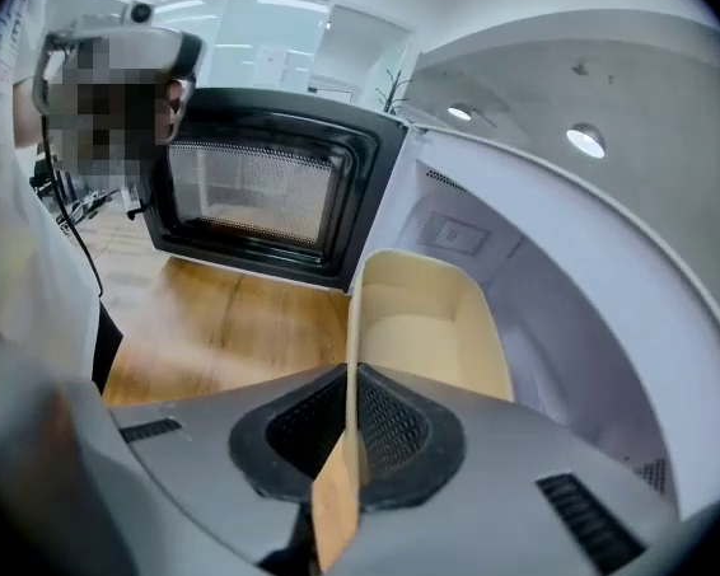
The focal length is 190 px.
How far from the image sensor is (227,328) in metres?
0.212

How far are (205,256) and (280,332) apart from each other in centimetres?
16.7

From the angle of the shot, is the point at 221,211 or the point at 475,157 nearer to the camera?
the point at 475,157

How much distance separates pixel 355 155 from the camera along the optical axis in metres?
0.165

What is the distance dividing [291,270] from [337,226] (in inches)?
3.66

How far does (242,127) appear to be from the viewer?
5.39 inches

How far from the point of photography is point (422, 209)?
20.1 cm

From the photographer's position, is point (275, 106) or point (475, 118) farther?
point (475, 118)

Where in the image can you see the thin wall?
(353,335)

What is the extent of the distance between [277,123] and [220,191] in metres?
0.113

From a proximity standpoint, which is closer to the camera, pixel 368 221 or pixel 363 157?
pixel 363 157

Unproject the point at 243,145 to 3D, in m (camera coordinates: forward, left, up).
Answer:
(0.152, 0.123, 0.149)

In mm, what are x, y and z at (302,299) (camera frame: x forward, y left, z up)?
(268, 83, -17)

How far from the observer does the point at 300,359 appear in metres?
0.221

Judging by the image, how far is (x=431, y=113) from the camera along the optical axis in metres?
3.076

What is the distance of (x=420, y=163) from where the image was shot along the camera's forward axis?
0.160 metres

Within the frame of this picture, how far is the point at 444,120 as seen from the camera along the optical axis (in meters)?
3.142

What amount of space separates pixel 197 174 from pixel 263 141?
0.319 ft
